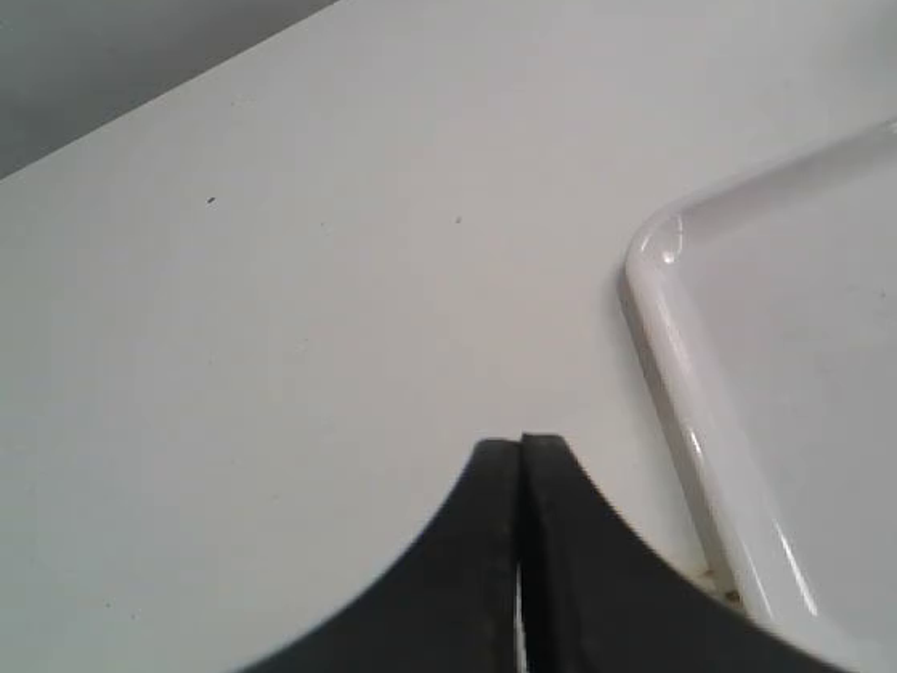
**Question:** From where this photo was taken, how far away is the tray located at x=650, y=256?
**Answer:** Approximately 0.357 metres

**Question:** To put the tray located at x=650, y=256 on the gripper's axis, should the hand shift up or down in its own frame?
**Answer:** Down

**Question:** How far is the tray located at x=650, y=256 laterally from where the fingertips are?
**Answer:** Right: 0.062 metres

